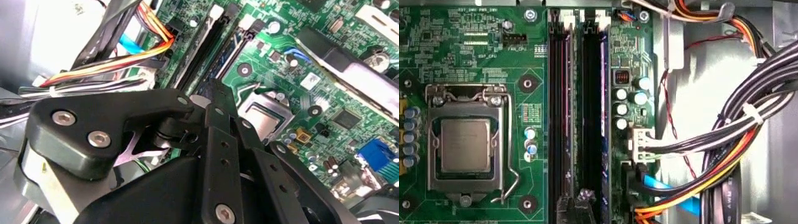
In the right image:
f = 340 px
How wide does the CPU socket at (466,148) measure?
4.5 cm

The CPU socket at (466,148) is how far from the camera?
20.2 cm

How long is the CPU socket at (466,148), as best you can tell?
7.4 cm

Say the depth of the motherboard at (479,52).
21.1 cm

